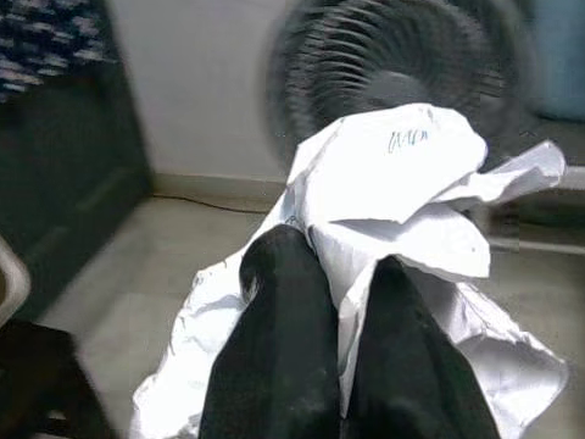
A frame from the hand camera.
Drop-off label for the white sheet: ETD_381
- I want to know how far the crumpled white paper at <395, 203> is from the camera. Round it.
- about 9 cm
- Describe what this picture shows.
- Two dark gripper fingers are at a crumpled white sheet with some blue writing on it, with a dark fan, a pale wall and a light floor behind.
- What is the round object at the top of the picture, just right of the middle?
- A dark fan.
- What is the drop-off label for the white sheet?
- ETD_381
- Where along the depth axis is the spot at <166, 395>, counting from the camera? Round it.
- about 10 cm
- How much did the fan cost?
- Can't tell from the photo.
